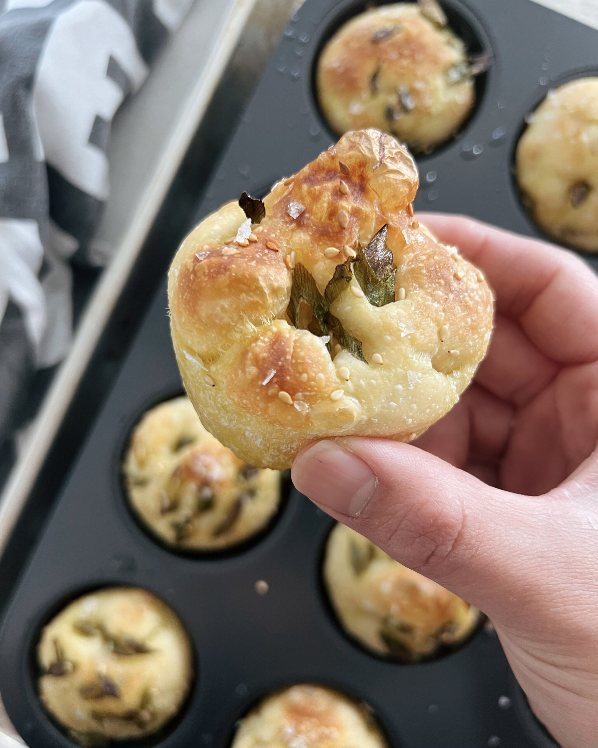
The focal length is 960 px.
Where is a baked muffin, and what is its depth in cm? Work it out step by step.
Position in the image: (327, 309)
Endpoints: (192, 398), (431, 237)
Apparent size = √((431 - 192)² + (398 - 237)²) = 288 px
True size ≈ 5.8 cm
Depth = focal length · true size / apparent size = 960 · 5.8 / 288 = 19.3 cm
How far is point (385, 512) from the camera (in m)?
0.202
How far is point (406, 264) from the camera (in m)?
0.196
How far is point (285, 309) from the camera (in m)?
0.193
